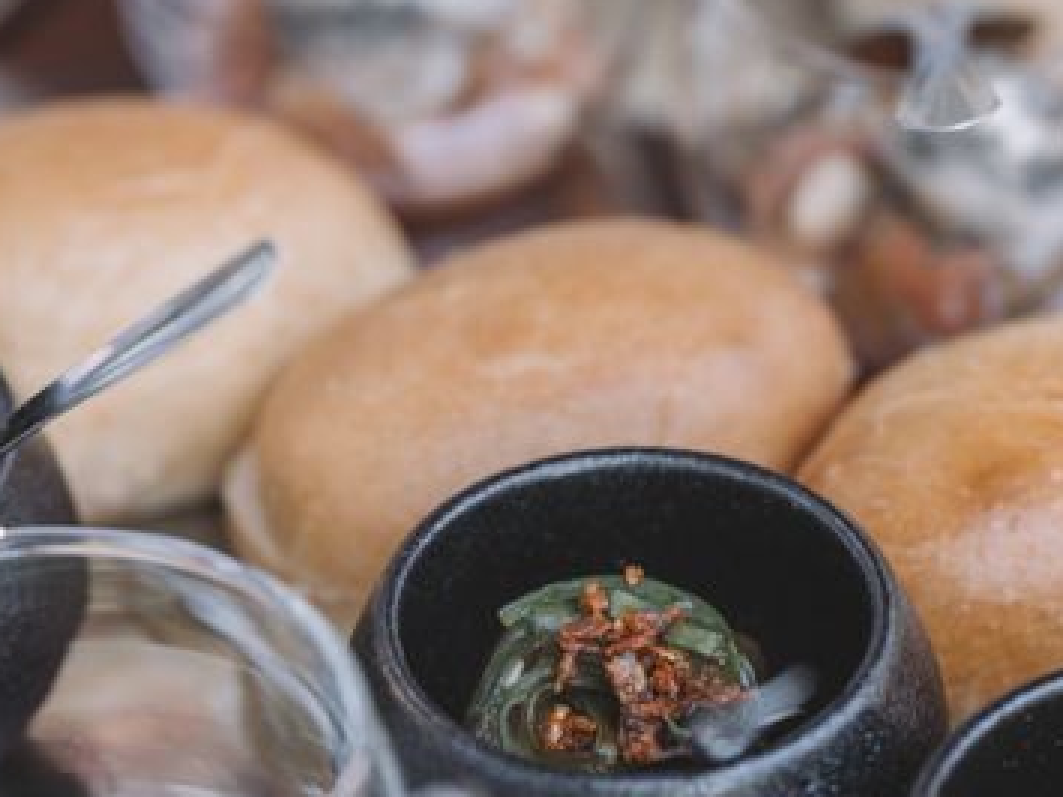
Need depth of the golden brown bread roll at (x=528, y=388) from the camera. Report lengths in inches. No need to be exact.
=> 21 in
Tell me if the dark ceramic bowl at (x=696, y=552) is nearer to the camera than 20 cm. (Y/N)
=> N
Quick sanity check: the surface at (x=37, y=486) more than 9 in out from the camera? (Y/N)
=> Y
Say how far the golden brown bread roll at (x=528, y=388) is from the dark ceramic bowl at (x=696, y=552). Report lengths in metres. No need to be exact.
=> 0.05 m
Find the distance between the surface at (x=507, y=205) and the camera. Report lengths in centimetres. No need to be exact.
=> 65 cm
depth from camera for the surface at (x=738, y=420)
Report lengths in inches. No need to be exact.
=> 21 in
